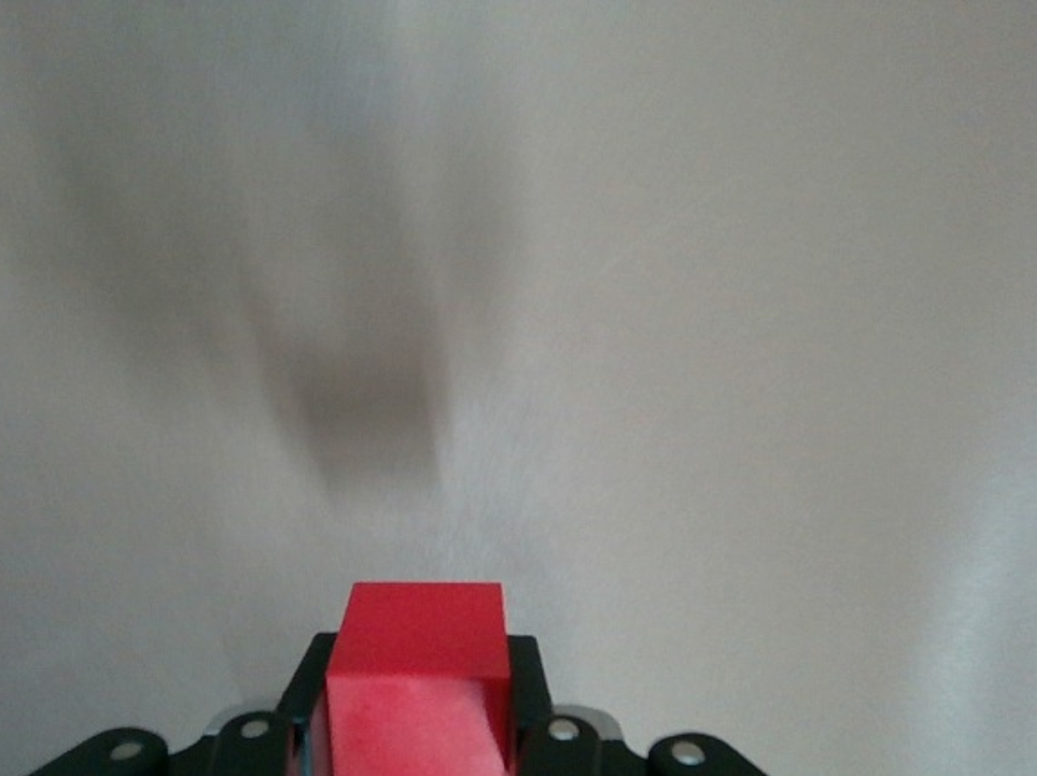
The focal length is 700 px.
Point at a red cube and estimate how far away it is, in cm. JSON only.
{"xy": [418, 668], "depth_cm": 13.5}
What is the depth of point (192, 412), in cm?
20.1
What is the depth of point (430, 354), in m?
0.20
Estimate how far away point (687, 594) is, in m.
0.24
